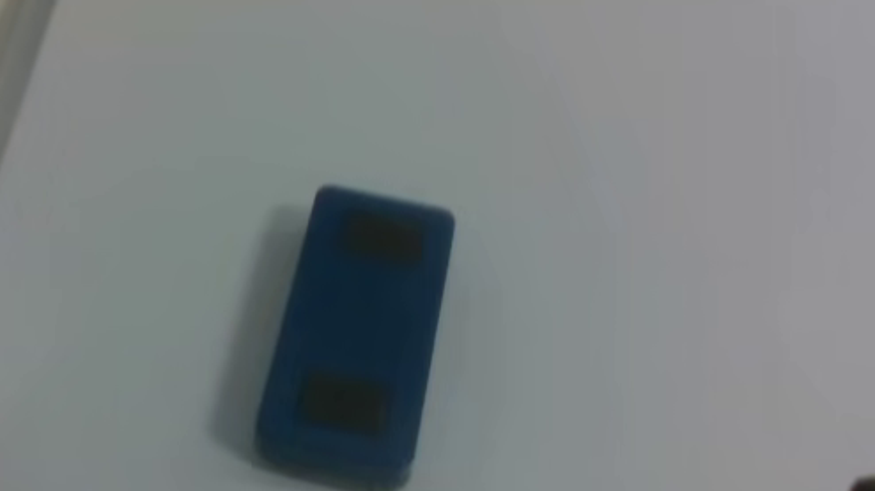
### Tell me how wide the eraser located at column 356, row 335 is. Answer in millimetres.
Approx. 55 mm

